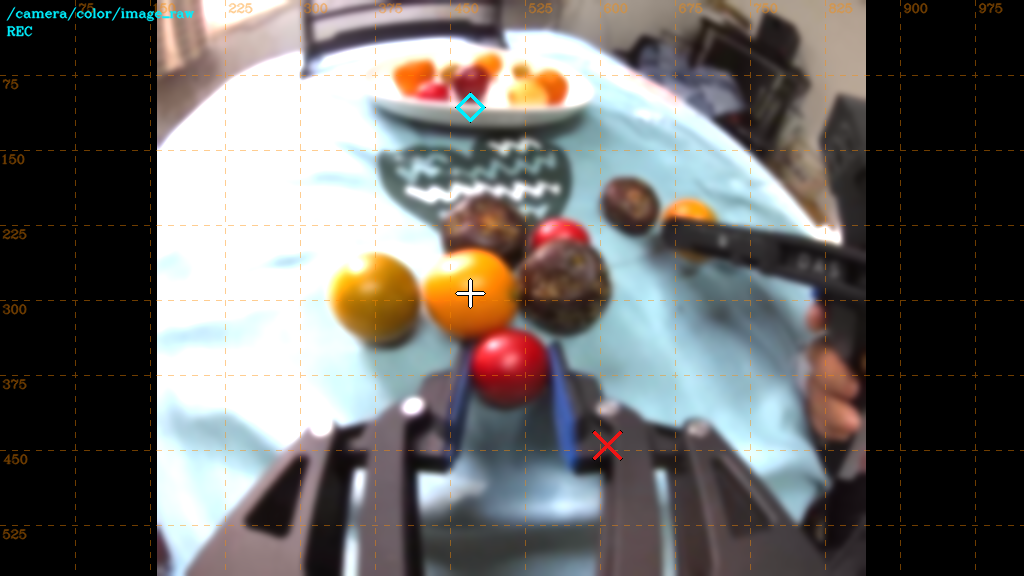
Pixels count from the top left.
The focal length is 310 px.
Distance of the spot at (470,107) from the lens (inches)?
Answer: roughly 7.7 inches
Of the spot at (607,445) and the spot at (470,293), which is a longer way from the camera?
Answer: the spot at (470,293)
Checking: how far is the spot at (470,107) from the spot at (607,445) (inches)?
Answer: roughly 8.7 inches
